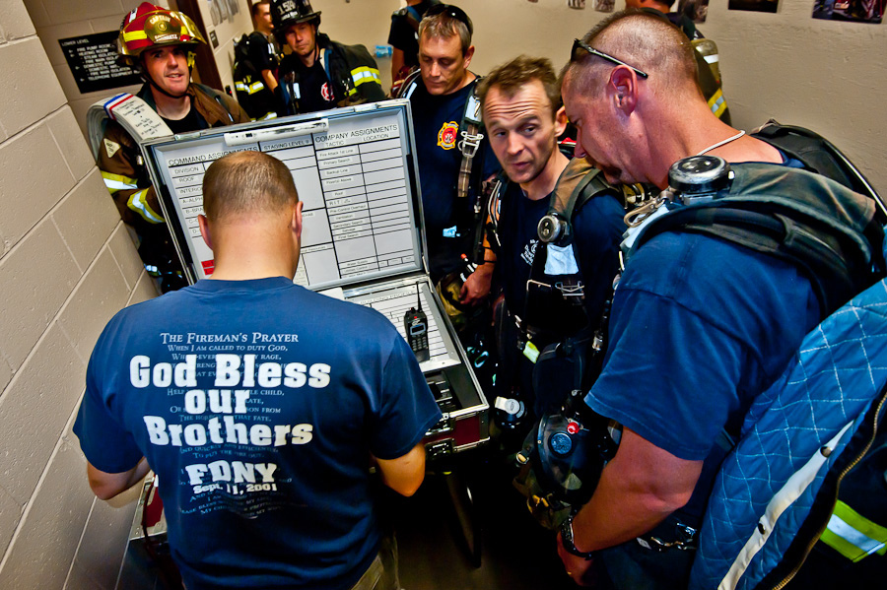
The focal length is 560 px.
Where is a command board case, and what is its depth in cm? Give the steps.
Position in the image: (340, 230)
Edge pixels: (239, 127), (488, 437)
Apparent span = √((488 − 239)² + (437 − 127)²) = 398 px
Real span ≈ 81.1 cm
Depth = focal length × real span ÷ apparent span = 560 × 81.1 ÷ 398 = 114.1 cm
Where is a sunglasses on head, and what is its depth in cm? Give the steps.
Position in the image: (601, 55)
Edge pixels: (573, 46), (648, 74)
Apparent span = √((648 − 573)² + (74 − 46)²) = 80 px
Real span ≈ 11.9 cm
Depth = focal length × real span ÷ apparent span = 560 × 11.9 ÷ 80 = 83.3 cm
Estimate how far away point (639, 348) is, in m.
0.701
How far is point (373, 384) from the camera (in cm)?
75.8
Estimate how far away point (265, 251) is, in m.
0.800
